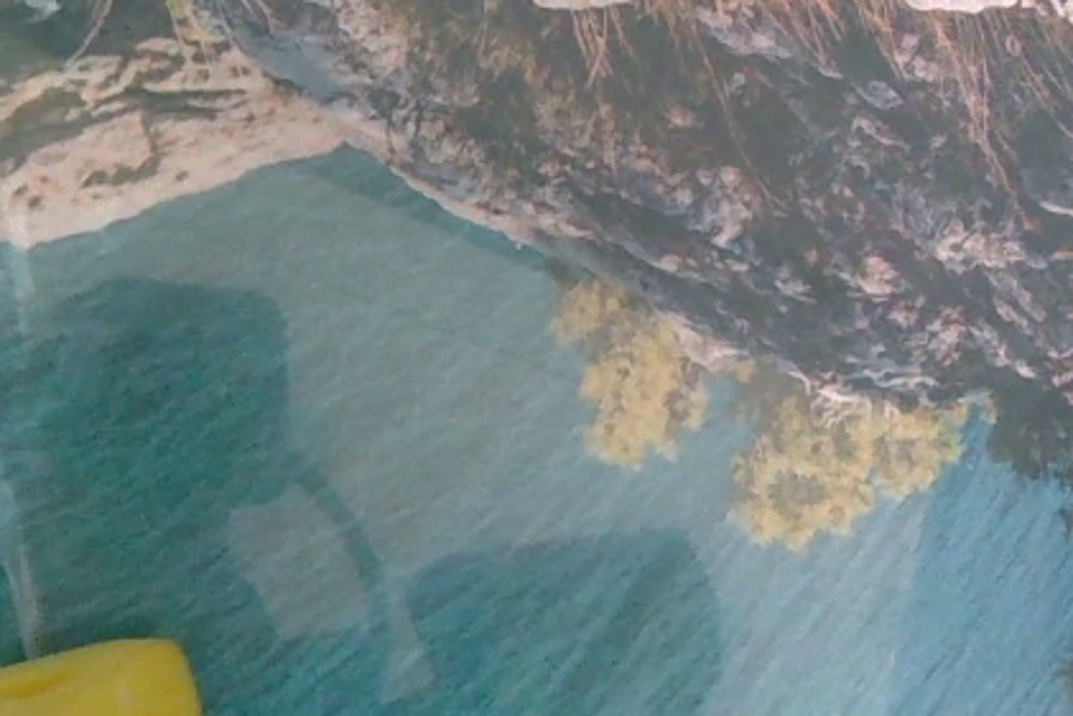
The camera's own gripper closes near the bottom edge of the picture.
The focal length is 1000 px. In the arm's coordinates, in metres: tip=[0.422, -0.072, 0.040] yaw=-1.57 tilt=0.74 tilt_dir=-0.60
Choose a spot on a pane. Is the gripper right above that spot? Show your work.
Pane: pixel (625, 250)
Going straight down, the gripper lands at: (565, 657)
Error right in the image: about 0.006 m
Error up in the image: about 0.047 m
Image right, in the arm's axes = (cos(yaw), sin(yaw)) = (cos(-1.57), sin(-1.57)) = (0.001, -1.000)
Image up, in the arm's axes = (-sin(yaw), cos(yaw)) = (1.000, 0.001)
Move = error right * image right + error up * image up = 0.006 * (0.001, -1.000) + 0.047 * (1.000, 0.001) = (0.047, -0.006) m
Goal = tip + move = (0.422, -0.072) + (0.047, -0.006) = (0.469, -0.078) m
Distance to move = sqrt(0.047^2 + (-0.006)^2) = 0.047 m
Lined up (within 0.02 m)? 0.047 >= 0.02, so no
